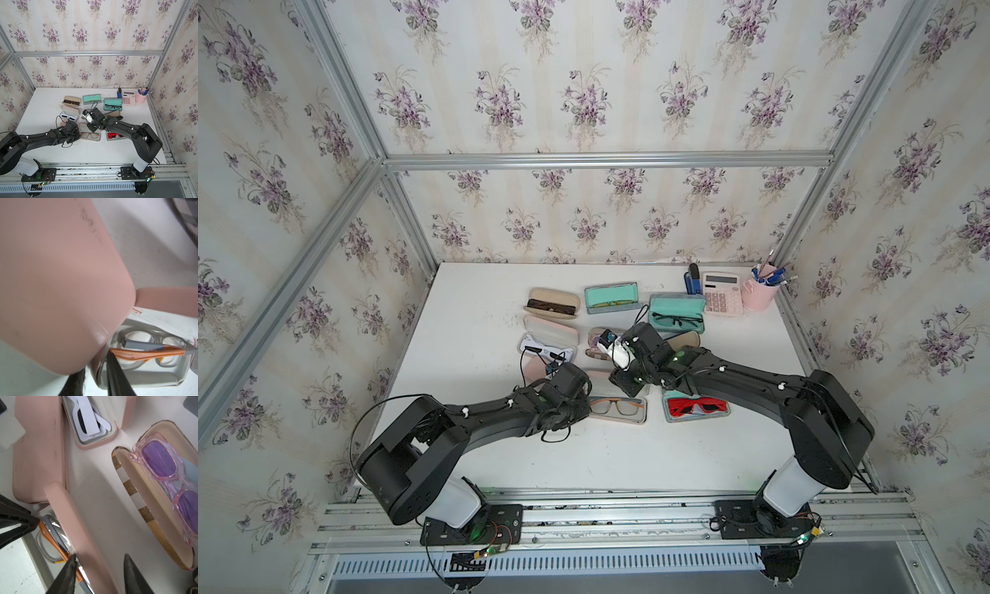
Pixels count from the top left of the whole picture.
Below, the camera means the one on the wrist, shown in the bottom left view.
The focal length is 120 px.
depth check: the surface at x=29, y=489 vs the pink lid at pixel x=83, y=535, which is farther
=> The surface at x=29, y=489.
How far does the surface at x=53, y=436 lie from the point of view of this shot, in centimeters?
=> 16.9 centimeters.
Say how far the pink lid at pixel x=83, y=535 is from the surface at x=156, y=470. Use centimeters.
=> 12.8 centimeters.
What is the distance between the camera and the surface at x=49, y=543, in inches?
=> 6.8 inches.
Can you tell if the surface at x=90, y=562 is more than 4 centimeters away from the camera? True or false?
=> True.
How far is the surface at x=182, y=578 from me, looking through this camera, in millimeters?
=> 170 millimeters.
